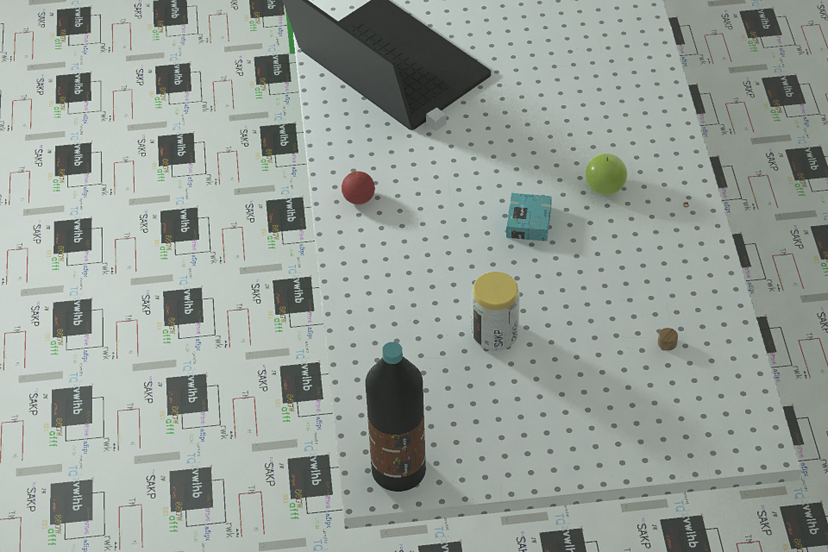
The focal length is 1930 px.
The direct distance between the box @ [529, 216] and the surface at [21, 496] works out to 1.3 m.
The range from the camera to the bottle @ [396, 421] is 2.9 m.
The cube @ [435, 119] sits 3.6 m from the camera.
The scene depth at the surface at [640, 297] is 3.3 m.
Straight-line distance, the bottle @ [396, 421] to the cube @ [435, 119]: 0.8 m.
The distance between the lens and the laptop @ [377, 75] is 3.5 m.
The distance between the lens and the box @ [529, 216] is 3.4 m.
